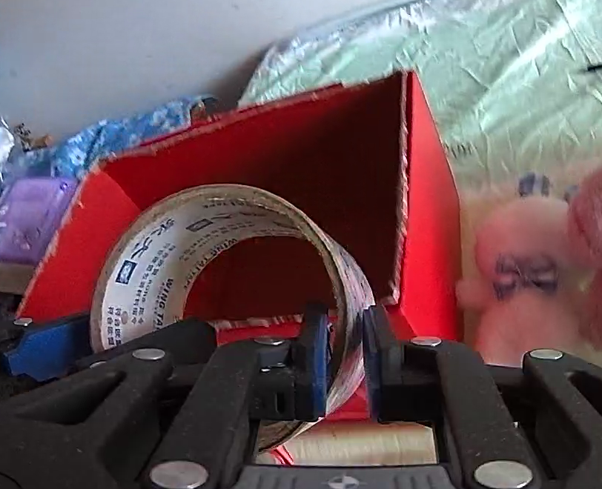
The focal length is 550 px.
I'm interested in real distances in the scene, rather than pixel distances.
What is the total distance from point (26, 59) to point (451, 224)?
2.772 feet

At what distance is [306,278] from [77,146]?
57.4 cm

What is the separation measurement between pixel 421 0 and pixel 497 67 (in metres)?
0.194

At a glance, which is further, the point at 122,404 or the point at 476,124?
the point at 476,124

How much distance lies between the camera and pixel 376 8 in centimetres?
66.9

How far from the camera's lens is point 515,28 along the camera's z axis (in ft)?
1.737

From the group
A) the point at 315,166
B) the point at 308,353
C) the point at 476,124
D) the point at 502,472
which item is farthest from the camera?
the point at 476,124

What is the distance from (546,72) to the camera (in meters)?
0.467

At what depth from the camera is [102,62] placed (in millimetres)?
850

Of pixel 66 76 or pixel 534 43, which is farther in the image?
pixel 66 76

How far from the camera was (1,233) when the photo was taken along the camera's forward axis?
0.577m

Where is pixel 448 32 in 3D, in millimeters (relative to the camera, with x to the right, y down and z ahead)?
(167, -241, 585)

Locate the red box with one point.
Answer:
[428,181]

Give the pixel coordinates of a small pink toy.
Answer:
(513,285)

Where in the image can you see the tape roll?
(224, 211)

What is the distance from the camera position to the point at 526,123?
43.8 cm

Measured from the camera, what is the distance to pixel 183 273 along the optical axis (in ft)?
0.547

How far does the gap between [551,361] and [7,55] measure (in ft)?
3.417

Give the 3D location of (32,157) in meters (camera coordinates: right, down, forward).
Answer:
(-0.511, -0.151, 0.952)

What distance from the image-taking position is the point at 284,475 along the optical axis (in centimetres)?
6.1
